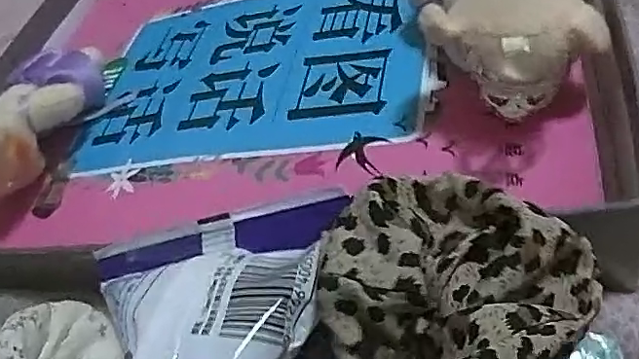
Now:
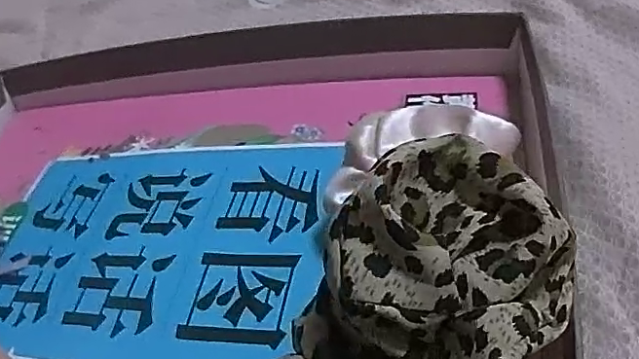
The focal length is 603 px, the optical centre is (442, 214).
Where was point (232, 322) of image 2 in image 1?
[337, 100]
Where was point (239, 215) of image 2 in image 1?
[332, 29]
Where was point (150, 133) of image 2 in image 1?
out of view
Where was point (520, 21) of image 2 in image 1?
out of view
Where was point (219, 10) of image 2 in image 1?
out of view
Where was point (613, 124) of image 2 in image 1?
out of view
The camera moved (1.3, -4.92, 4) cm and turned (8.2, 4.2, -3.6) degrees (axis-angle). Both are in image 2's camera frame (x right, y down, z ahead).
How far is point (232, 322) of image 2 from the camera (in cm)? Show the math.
Match in image 1: (337, 100)
Lens distortion: too large to triangulate
Depth by eye ≈ 18.3 cm
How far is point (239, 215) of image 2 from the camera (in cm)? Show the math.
Match in image 1: (332, 29)
Lens distortion: too large to triangulate
Depth by eye ≈ 21.7 cm
